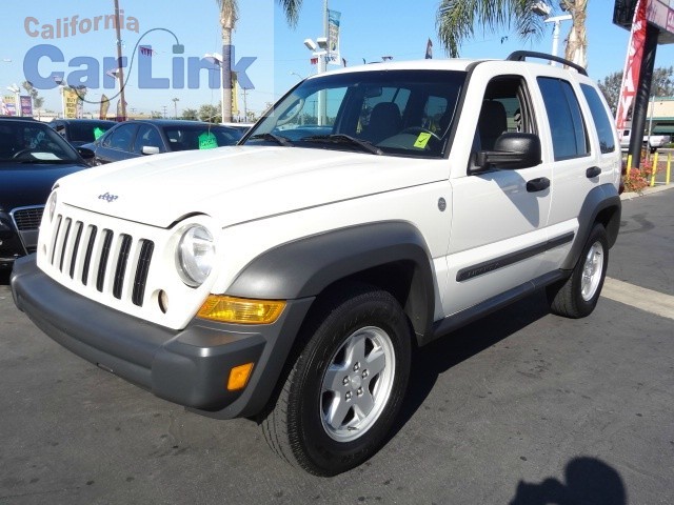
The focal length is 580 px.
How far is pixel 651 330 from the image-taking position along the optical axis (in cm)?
472

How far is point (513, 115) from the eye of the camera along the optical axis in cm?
382

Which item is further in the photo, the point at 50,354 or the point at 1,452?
the point at 50,354

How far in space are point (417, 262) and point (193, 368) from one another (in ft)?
3.90

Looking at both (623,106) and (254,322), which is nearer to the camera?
(254,322)

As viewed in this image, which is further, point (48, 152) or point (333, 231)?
point (48, 152)

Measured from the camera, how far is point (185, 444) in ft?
9.40

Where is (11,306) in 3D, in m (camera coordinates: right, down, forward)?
(-2.67, 0.44, 4.74)

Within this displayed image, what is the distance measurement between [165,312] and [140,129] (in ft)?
21.7

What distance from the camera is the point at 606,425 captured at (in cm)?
316

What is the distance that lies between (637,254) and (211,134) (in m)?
5.98

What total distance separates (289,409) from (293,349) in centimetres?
24

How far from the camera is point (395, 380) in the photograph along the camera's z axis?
2832 millimetres

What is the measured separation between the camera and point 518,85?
3764 millimetres

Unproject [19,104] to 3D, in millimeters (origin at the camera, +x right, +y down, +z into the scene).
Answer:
(-23662, -11027, 43219)

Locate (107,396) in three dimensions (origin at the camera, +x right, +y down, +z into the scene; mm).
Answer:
(-1305, 819, 3305)

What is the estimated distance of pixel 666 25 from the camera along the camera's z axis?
1405 cm

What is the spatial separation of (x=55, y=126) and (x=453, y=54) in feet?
30.9

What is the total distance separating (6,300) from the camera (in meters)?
4.91

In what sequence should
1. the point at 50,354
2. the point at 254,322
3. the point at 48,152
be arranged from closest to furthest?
the point at 254,322
the point at 50,354
the point at 48,152

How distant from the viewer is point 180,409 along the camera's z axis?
3.19 meters

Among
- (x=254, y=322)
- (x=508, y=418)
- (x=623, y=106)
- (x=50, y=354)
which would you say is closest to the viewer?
(x=254, y=322)

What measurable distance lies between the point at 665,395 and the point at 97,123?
527 inches
